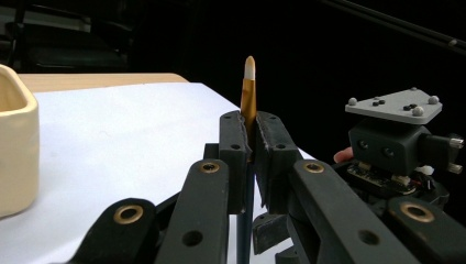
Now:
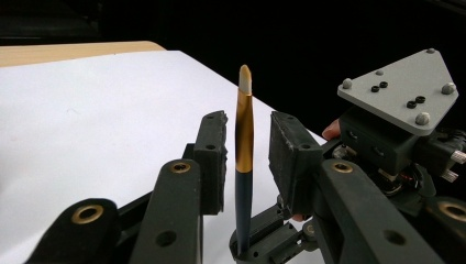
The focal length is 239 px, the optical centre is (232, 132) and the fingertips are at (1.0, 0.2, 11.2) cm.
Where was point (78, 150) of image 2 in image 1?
[107, 168]
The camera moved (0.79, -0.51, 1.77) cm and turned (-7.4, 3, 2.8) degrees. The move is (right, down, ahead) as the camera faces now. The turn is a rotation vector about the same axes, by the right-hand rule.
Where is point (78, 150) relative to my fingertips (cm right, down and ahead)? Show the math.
Same point in image 1: (107, 168)
Lens distortion: small
With the camera's turn undone = (107, 168) rotated by (7.4, -3, -2.8) degrees = (94, 144)
Parallax in x = 94 - 78 = 16 px
Pixels from centre = 94 - 232 = -138 px
Depth = (focal length * move right - pixels from centre * move ahead) / parallax = (239 * 0.79 - (-138) * 1.77) / 16 = (188.81 - (-244.26)) / 16 = 433.07 / 16 = 27.1 cm
Right of the camera: about -17.6 cm
Down from the camera: about 2.1 cm
Offset = (right, down, depth) - fingertips = (-17.6, 2.1, 27.1) - (1.0, 0.2, 11.2) = (-18.6, 1.9, 15.9) cm
Between the fingers? no
